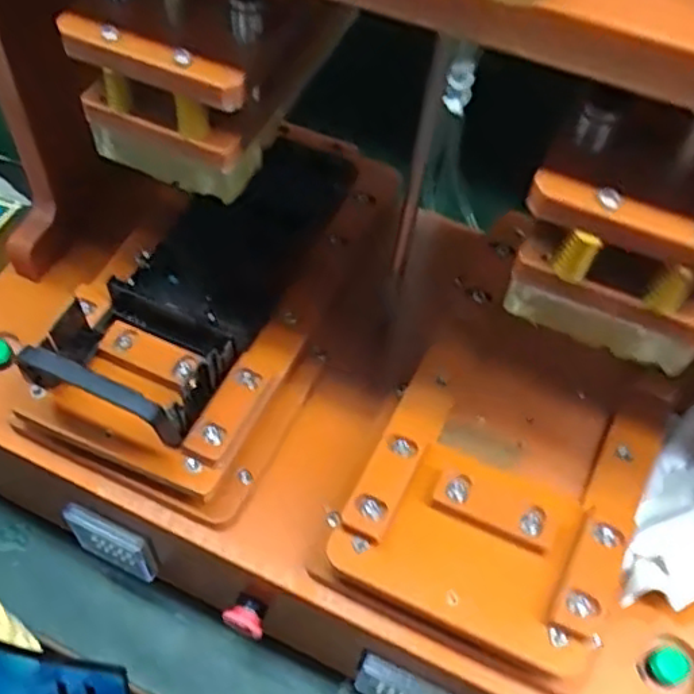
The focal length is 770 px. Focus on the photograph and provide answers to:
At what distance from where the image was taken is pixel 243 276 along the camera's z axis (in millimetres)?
428

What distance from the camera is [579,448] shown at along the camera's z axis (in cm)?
38.9

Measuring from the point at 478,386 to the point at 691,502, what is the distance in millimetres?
112

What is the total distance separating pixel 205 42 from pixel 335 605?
0.247 metres

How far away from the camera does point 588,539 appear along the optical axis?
0.347 m

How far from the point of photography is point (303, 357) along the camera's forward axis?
421mm

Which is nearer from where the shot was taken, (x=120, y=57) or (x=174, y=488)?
(x=120, y=57)

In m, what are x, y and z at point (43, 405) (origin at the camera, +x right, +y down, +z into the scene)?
(-0.155, 0.030, 0.377)

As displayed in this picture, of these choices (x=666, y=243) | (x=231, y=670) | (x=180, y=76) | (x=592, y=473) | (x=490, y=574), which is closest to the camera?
(x=666, y=243)

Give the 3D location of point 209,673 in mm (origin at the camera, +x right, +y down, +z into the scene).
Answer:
(-84, 200, 440)

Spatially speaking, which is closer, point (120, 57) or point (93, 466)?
point (120, 57)

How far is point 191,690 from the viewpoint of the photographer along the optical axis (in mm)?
431

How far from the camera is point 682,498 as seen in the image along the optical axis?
0.377 metres

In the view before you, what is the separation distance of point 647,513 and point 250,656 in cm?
24.4

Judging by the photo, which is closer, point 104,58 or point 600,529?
point 104,58

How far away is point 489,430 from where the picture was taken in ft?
1.281

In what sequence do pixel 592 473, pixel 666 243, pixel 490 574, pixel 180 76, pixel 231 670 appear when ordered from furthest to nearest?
pixel 231 670 → pixel 592 473 → pixel 490 574 → pixel 180 76 → pixel 666 243

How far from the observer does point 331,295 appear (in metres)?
0.432

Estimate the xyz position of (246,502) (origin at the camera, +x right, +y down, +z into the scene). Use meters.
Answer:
(-0.051, 0.080, 0.379)

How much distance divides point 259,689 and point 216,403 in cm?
19.3

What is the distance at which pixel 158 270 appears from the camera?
42.1cm

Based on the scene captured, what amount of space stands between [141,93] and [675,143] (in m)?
0.186

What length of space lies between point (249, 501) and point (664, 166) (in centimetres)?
22.9
